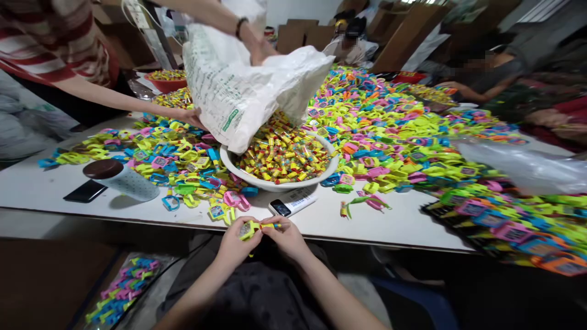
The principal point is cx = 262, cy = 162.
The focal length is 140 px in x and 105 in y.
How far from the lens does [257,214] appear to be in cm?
39.9

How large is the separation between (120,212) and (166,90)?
1.15 m

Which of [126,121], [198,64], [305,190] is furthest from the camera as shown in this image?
[126,121]

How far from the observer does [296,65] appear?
0.903 feet

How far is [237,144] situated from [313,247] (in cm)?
44.0

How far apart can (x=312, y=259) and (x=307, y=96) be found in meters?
0.51

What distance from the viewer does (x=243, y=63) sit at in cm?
35.4

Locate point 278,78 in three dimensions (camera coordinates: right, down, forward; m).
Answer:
(0.032, -0.219, 0.279)

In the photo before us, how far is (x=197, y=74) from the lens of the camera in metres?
0.32

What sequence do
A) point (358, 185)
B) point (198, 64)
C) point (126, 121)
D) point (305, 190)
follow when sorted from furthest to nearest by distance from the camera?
point (126, 121) → point (358, 185) → point (305, 190) → point (198, 64)

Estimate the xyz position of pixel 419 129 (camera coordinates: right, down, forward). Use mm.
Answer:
(718, -205, 652)

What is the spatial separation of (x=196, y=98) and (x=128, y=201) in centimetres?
44.6

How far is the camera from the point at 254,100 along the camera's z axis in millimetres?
300

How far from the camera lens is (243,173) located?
14.64 inches

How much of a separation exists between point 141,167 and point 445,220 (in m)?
0.98

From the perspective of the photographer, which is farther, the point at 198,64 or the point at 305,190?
the point at 305,190

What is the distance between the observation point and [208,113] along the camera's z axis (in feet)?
1.22

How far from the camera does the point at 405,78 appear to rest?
4.810 feet

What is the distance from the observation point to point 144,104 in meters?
0.43

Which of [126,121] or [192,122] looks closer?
[192,122]

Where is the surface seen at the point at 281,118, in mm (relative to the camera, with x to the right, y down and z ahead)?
(62, -187, 450)

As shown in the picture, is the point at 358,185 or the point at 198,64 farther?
the point at 358,185

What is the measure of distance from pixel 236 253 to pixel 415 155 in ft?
2.26
